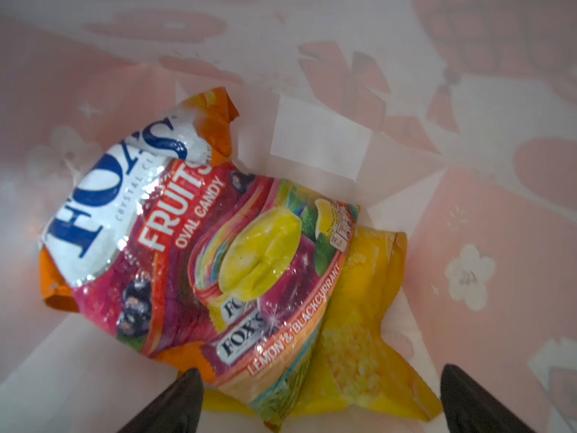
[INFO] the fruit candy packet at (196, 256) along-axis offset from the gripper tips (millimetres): 44
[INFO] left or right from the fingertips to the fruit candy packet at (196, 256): left
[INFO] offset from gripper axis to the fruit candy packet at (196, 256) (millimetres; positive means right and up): (-60, 25)
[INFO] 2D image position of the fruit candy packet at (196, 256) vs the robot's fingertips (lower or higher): higher
